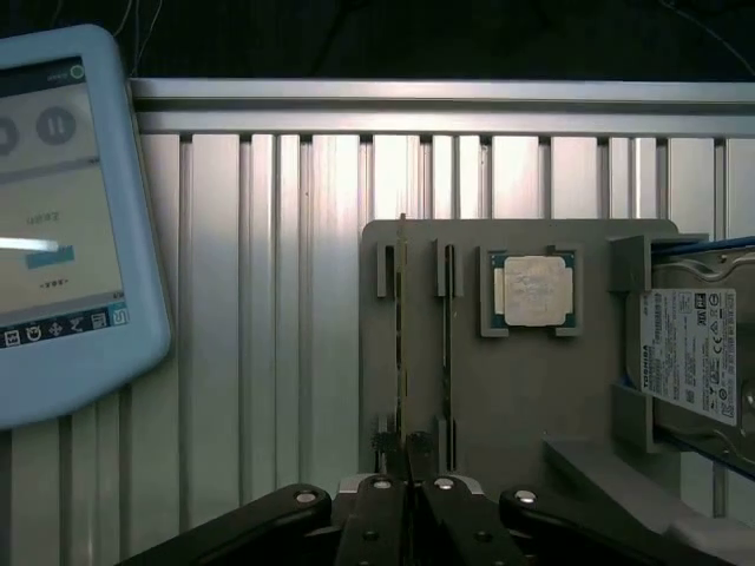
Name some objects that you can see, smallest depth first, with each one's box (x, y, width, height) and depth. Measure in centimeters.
1. light blue tablet: [0, 26, 171, 403], 27.1 cm
2. gray plastic tray: [360, 219, 317, 275], 29.9 cm

